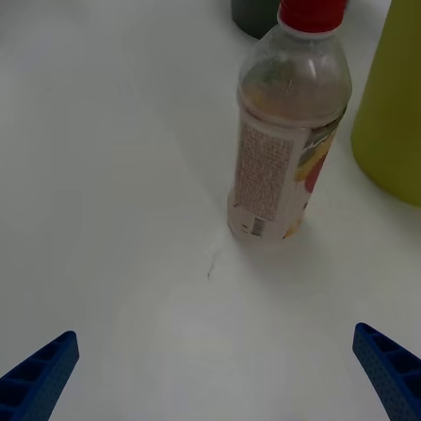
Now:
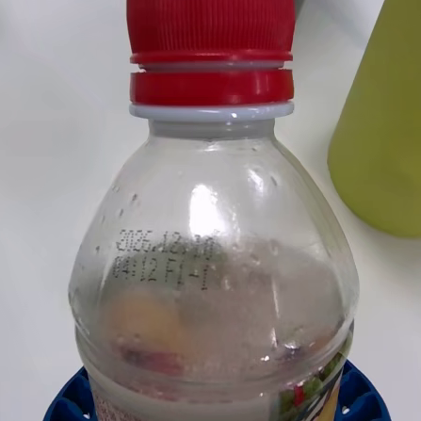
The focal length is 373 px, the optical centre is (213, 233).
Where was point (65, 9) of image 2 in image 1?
[138, 5]
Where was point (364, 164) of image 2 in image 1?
[381, 114]
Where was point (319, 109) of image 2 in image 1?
hidden
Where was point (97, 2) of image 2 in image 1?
[165, 3]
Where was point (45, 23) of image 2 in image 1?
[119, 11]
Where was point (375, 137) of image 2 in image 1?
[391, 79]
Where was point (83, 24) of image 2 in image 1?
[150, 15]
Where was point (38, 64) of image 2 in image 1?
[106, 36]
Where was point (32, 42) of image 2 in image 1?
[105, 22]
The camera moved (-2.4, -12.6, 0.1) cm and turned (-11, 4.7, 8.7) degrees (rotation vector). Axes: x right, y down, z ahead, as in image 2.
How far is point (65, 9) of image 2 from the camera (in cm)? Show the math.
In image 1: (138, 5)
Lens distortion: small
With the camera's turn undone = (138, 5) rotated by (11, -4.7, -8.7) degrees = (45, -96)
Parallax in y = -96 − 9 = -105 px
Pixels from centre = -96 − 233 = -329 px
Depth = (focal length × move down − pixels from centre × move ahead) / parallax = (373 × (-12.6) − (-329) × 0.1) / (-105) = (-4699.8 − (-32.9)) / (-105) = -4666.9 / (-105) = 44.4 cm
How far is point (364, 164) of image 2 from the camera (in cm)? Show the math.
In image 1: (381, 114)
Lens distortion: small
With the camera's turn undone = (381, 114) rotated by (11, -4.7, -8.7) degrees = (332, 10)
Parallax in y = 10 − 164 = -154 px
Pixels from centre = 10 − 233 = -223 px
Depth = (focal length × move down − pixels from centre × move ahead) / parallax = (373 × (-12.6) − (-223) × 0.1) / (-154) = (-4699.8 − (-22.3)) / (-154) = -4677.5 / (-154) = 30.4 cm
